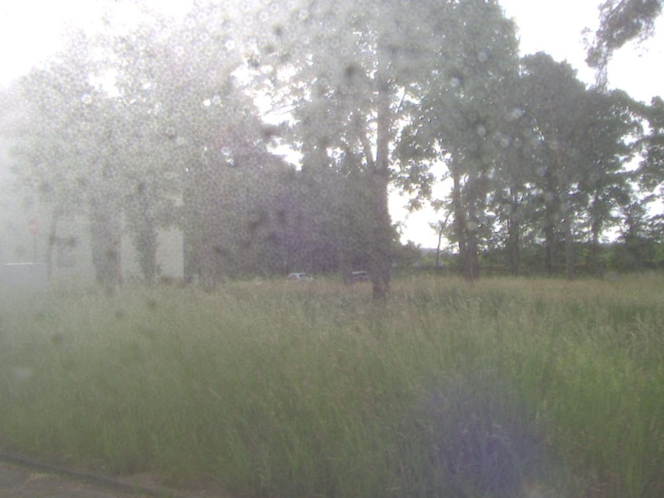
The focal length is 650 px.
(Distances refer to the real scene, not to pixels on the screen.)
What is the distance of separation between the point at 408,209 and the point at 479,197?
29.1m

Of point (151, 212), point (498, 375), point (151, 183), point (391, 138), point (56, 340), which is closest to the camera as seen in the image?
point (498, 375)

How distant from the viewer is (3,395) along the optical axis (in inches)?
231

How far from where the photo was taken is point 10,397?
244 inches

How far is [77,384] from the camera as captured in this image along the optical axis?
5695mm

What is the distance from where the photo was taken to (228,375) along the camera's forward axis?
4.81 metres

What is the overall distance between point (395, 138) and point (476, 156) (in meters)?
2.97

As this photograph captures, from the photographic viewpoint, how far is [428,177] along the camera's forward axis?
70.8 ft

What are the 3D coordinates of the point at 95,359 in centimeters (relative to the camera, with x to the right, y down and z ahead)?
(-204, 92, 567)

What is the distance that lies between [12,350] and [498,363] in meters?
4.80

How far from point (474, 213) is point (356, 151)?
80.1 ft

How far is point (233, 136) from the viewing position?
21050 millimetres

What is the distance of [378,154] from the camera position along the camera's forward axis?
67.9 ft

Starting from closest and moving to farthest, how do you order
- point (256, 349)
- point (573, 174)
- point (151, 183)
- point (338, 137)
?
point (256, 349), point (338, 137), point (151, 183), point (573, 174)

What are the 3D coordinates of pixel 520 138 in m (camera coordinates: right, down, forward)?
(14.22, -7.96, 48.85)

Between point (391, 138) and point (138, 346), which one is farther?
point (391, 138)

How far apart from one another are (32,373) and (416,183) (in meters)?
17.5

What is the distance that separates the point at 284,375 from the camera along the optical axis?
4.75m

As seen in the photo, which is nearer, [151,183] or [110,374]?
[110,374]

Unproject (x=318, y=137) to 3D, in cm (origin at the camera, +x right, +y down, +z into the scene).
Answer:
(-39, -324, 2004)

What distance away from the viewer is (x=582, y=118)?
7.85 meters

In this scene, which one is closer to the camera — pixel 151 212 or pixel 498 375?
pixel 498 375

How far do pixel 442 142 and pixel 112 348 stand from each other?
14882 millimetres
